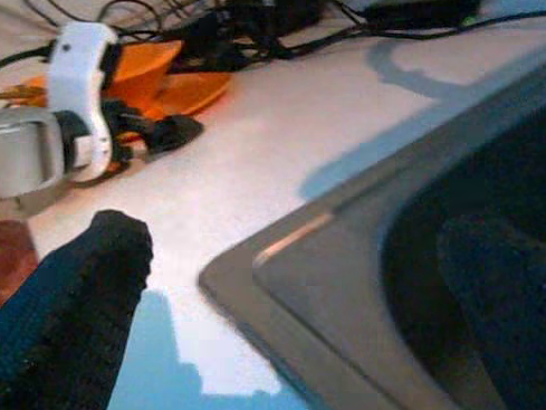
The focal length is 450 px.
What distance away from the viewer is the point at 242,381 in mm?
177

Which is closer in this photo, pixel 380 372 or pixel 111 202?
pixel 380 372

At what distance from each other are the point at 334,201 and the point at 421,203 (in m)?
0.051

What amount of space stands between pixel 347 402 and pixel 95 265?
0.368 ft

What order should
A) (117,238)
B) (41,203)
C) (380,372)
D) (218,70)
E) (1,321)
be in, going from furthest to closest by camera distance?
(218,70) → (41,203) → (380,372) → (117,238) → (1,321)

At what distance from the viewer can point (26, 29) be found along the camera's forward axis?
698 millimetres

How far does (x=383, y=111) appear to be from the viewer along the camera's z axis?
0.357m

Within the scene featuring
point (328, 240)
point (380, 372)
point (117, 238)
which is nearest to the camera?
point (117, 238)

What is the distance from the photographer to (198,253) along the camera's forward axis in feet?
0.850

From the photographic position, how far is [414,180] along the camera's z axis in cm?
26.4

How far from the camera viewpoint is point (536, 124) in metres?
0.308

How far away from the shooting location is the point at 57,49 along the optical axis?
0.342 metres

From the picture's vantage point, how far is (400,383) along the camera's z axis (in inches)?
6.24

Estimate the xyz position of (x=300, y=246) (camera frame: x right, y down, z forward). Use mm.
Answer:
(14, 21, 236)

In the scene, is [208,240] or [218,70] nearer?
[208,240]

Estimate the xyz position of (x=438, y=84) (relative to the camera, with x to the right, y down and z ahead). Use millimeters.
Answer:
(139, -102, 374)

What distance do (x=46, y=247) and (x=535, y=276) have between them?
323 millimetres

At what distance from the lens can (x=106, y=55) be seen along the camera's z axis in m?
0.337

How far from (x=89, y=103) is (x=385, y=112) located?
0.749ft

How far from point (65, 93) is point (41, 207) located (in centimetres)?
10.3

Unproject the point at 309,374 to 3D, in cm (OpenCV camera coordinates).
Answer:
(1.3, 6.3, 16.8)

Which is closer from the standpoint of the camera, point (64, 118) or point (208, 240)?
point (208, 240)

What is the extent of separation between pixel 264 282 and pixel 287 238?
0.110 feet
